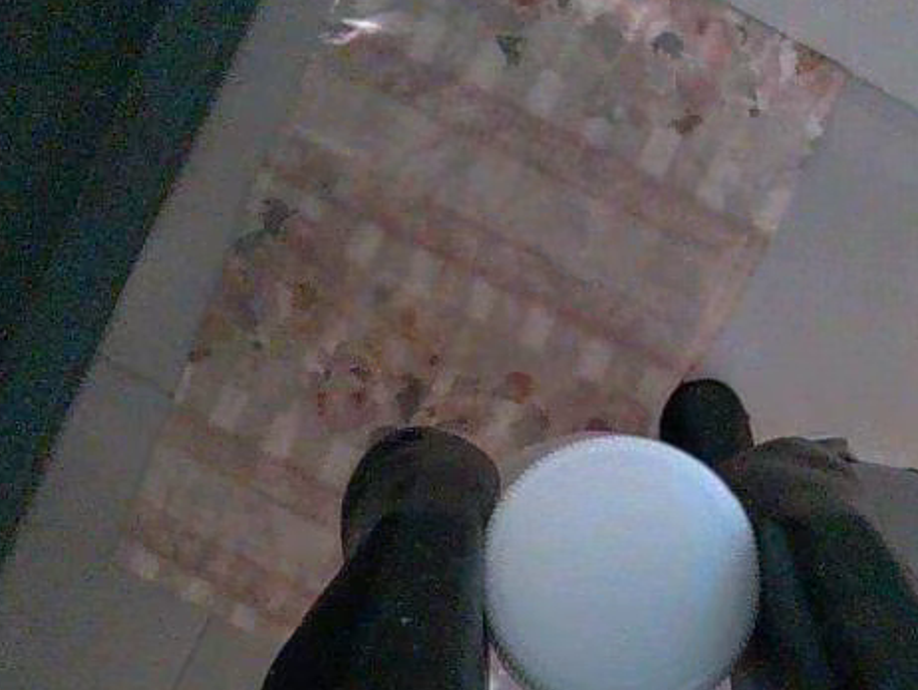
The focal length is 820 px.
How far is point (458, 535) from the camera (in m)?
0.077
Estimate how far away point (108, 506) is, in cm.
70.7
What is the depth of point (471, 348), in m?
0.660
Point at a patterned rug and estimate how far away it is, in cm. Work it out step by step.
Location: (525, 185)
Endpoints: (248, 206), (665, 398)
Size in pixels = √((665 − 248)² + (398 − 206)²) = 459 px
True size ≈ 37.2 cm
Distance from the camera = focal length × true size ÷ size in pixels = 820 × 37.2 ÷ 459 = 66.5 cm
